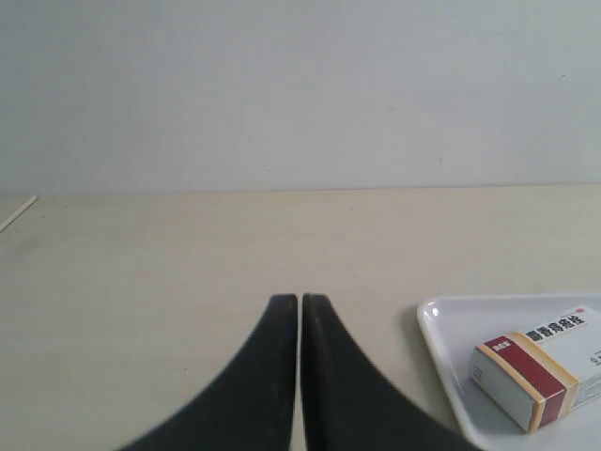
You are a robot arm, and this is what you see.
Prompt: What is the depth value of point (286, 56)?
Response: 22.0 in.

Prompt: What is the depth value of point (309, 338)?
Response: 3.7 in.

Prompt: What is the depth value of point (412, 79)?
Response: 22.7 in.

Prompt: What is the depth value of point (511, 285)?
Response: 18.3 in.

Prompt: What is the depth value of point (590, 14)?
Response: 21.1 in.

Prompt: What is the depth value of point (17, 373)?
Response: 14.9 in.

